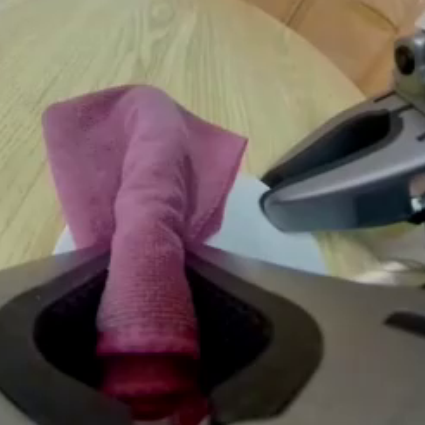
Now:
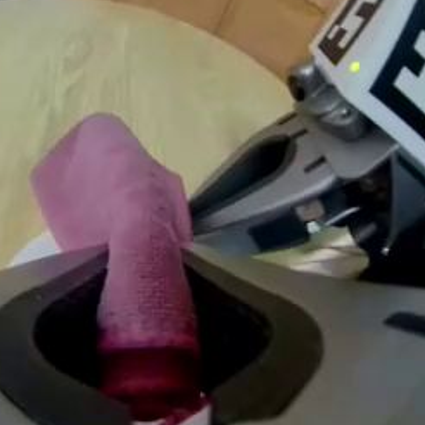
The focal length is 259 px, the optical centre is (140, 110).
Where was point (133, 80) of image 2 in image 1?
[216, 49]
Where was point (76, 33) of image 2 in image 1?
out of view
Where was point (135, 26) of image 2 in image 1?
[215, 4]
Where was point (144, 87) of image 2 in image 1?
[226, 57]
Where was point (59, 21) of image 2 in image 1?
out of view
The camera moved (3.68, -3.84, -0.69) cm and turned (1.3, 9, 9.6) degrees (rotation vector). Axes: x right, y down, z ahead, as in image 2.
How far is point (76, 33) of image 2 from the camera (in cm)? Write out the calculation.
In image 1: out of view, so can't triangulate
Estimated depth ≈ 35.7 cm
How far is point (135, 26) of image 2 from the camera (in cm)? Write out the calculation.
In image 1: (215, 4)
Lens distortion: too large to triangulate
Estimated depth ≈ 42.6 cm
